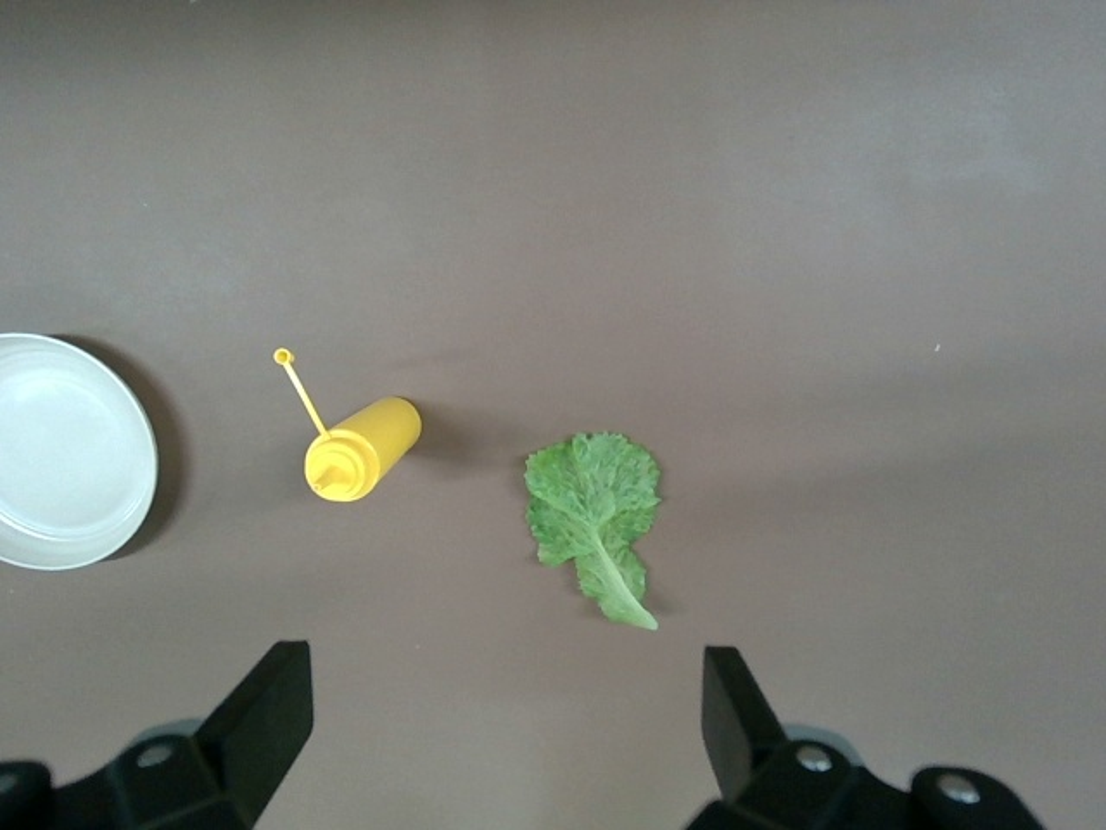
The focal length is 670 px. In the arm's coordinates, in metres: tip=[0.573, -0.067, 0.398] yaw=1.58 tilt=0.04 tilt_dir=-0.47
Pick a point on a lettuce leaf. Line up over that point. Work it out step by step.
Lettuce leaf: pixel (593, 502)
Going straight down, the gripper lands at: (548, 418)
Offset right in the image ≈ 0.036 m
Offset up in the image ≈ -0.066 m
Image right, in the arm's axes = (cos(yaw), sin(yaw)) = (cos(1.58), sin(1.58)) = (-0.009, 1.000)
Image up, in the arm's axes = (-sin(yaw), cos(yaw)) = (-1.000, -0.009)
Move = offset right · image right + offset up · image up = 0.036 · (-0.009, 1.000) + (-0.066) · (-1.000, -0.009) = (0.066, 0.037) m
New position = tip + move = (0.573, -0.067) + (0.066, 0.037) = (0.639, -0.030) m
Distance to move = √(0.066² + 0.037²) = 0.076 m
Already lined up (within 0.02 m)? 0.076 ≥ 0.02, so no
